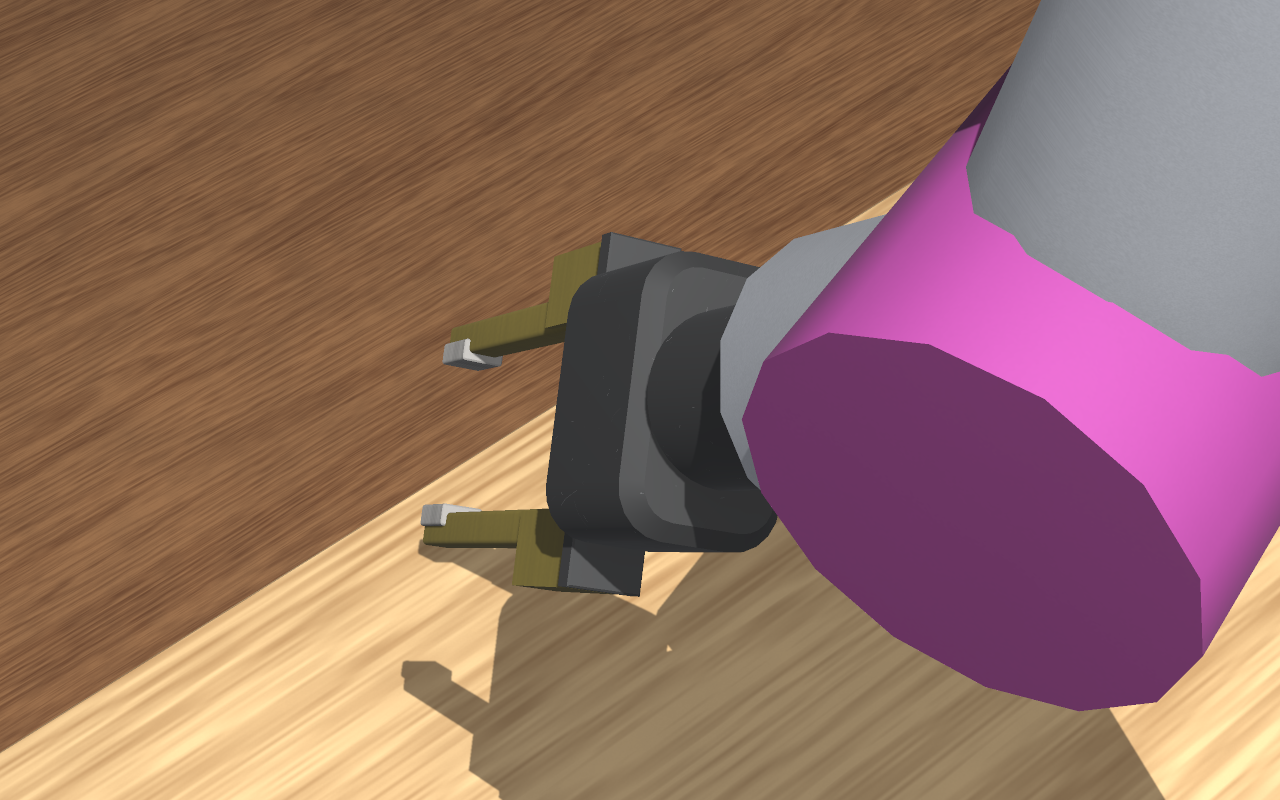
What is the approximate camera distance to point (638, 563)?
0.46 metres

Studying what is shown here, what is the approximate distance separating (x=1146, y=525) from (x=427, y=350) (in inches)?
59.85

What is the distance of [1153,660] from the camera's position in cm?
28.6

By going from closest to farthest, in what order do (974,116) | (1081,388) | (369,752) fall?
(1081,388) < (974,116) < (369,752)

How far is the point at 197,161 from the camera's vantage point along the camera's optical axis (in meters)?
1.94

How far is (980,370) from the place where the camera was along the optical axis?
0.26 metres

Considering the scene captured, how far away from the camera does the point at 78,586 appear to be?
1.61m

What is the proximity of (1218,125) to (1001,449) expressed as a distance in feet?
0.18

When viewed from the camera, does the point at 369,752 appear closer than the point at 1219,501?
No

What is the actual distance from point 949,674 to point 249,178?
4.290 feet

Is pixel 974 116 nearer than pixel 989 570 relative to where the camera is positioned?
No

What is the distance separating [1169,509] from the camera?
0.860 feet

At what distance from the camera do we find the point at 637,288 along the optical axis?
0.42 meters

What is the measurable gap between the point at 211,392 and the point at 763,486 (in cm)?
148.1

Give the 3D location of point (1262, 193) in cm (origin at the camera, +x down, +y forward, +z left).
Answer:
(-2.7, 25.0, -8.3)

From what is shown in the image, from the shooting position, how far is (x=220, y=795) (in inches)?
29.41

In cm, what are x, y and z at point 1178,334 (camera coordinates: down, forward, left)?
(-0.9, 26.9, -7.7)

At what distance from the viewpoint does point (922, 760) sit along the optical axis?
0.74m

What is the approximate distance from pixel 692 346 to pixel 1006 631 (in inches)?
4.56

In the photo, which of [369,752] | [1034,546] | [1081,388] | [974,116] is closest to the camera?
[1081,388]

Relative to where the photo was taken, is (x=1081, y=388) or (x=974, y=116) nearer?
(x=1081, y=388)

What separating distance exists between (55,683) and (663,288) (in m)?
1.26

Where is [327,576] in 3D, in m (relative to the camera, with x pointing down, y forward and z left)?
(0.076, 0.810, 0.134)
